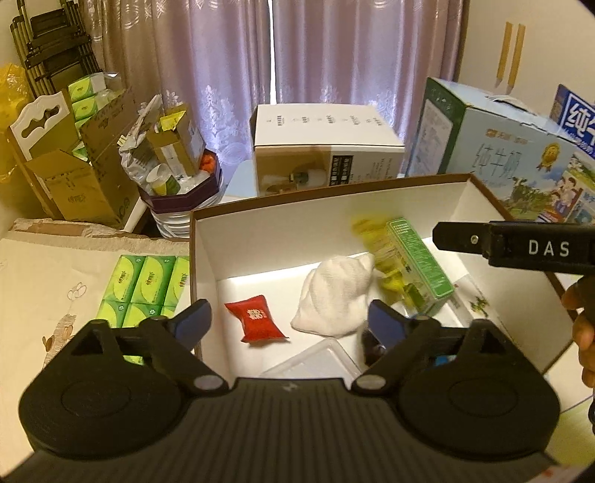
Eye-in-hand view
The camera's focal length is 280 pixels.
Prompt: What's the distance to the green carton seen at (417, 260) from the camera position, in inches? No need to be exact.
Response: It's 11 in away.

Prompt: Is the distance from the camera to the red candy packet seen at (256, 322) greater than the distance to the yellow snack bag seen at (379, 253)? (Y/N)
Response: N

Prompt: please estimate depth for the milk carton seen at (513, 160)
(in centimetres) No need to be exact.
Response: It's about 30 cm away.

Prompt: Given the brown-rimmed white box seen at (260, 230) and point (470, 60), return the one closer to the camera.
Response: The brown-rimmed white box seen at (260, 230) is nearer the lens.

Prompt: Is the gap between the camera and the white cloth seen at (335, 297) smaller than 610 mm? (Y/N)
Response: Y

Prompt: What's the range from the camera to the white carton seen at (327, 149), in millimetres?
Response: 301 mm from the camera.

